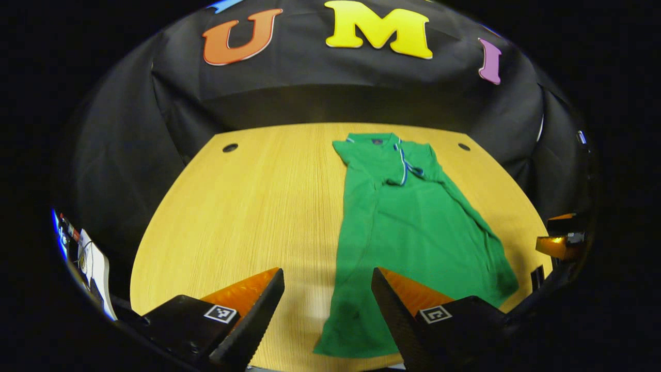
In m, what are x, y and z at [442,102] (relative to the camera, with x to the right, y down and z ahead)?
(0.397, -0.344, 0.401)

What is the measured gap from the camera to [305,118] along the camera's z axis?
48.9cm

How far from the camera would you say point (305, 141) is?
437 mm

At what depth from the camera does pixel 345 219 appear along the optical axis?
250mm

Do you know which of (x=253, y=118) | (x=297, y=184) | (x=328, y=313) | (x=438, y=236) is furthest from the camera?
(x=253, y=118)

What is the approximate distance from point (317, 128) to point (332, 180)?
0.848ft

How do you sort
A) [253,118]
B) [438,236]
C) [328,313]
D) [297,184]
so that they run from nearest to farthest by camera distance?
[328,313] → [438,236] → [297,184] → [253,118]

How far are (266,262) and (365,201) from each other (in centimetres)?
19.0

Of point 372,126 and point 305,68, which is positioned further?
point 372,126

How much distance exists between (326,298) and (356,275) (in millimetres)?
53

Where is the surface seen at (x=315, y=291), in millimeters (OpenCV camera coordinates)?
(-19, 151, 173)

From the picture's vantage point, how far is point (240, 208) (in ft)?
0.878

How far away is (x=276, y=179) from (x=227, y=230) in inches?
5.90

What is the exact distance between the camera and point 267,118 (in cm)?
47.2

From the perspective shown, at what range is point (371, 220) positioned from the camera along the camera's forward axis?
0.806ft

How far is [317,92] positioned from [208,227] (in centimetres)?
47.8

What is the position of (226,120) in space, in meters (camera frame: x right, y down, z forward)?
(-0.355, -0.266, 0.446)

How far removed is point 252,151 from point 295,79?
0.266m

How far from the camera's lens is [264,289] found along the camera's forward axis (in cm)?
8.6

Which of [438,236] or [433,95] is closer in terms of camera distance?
[438,236]

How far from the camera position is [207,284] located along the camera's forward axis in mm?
157

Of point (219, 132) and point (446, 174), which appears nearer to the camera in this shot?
point (446, 174)

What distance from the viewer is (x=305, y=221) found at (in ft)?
0.829
